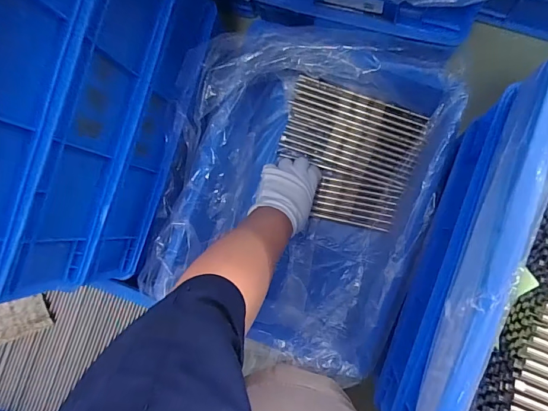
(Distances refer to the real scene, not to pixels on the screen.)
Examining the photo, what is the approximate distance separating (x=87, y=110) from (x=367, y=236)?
1.306ft

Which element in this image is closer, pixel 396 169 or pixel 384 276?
pixel 384 276

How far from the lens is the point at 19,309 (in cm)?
60.9

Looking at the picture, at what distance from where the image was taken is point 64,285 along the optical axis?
41.4 centimetres

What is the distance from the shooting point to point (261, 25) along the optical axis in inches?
20.50

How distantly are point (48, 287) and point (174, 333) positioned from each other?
9.13 inches

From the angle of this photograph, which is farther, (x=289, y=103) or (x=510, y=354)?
(x=289, y=103)

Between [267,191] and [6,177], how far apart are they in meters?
0.27

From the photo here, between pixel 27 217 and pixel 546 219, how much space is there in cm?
45.7

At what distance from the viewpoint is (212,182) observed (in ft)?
1.68

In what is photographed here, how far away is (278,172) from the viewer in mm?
519

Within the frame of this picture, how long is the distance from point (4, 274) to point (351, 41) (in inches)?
17.62

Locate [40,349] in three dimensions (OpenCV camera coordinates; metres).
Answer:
(-0.372, 0.234, 0.624)

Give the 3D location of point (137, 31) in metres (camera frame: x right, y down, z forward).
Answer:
(-0.138, -0.179, 0.408)

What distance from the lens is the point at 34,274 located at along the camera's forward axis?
1.197ft

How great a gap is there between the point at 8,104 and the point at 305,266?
0.40 meters

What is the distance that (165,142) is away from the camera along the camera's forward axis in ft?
1.70

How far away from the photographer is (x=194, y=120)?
19.79 inches

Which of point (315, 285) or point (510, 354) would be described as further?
point (315, 285)

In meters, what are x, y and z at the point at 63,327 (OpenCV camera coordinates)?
(-0.332, 0.197, 0.616)

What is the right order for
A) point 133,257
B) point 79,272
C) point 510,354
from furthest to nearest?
1. point 133,257
2. point 79,272
3. point 510,354

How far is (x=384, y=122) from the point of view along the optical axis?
569 millimetres

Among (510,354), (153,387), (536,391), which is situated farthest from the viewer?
(510,354)
